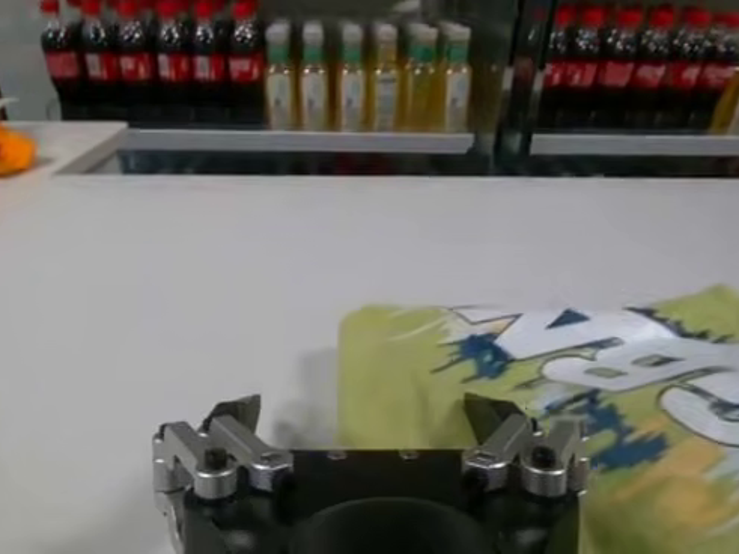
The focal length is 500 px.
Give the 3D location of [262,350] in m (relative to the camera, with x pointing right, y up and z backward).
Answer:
(-0.062, -0.042, -0.284)

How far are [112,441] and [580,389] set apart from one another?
22.2cm

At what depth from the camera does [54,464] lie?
0.20 meters

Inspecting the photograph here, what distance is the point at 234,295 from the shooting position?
1.090 feet

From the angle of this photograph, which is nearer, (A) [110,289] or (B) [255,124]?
(A) [110,289]

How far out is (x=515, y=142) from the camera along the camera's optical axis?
978mm

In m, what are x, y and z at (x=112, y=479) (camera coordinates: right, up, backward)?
(-0.110, -0.086, -0.201)

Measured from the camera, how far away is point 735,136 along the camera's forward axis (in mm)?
1108

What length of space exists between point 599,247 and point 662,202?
6.24 inches

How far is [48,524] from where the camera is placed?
181mm

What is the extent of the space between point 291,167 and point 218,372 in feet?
3.40

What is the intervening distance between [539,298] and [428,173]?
97.3 cm

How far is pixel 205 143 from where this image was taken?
3.270 feet

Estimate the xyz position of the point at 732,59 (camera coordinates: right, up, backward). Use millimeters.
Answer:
(725, 435, -1052)

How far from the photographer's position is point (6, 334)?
279 millimetres

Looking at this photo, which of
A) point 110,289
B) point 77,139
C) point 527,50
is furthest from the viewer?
point 527,50

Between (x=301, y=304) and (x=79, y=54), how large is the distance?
904mm

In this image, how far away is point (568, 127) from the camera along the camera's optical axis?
1.09m

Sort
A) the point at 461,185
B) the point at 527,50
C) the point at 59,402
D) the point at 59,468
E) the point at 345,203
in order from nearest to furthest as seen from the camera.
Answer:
1. the point at 59,468
2. the point at 59,402
3. the point at 345,203
4. the point at 461,185
5. the point at 527,50

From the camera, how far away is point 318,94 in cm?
99.3

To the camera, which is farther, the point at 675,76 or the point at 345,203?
the point at 675,76

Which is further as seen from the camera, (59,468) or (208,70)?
(208,70)

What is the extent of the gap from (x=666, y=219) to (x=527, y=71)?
523 millimetres
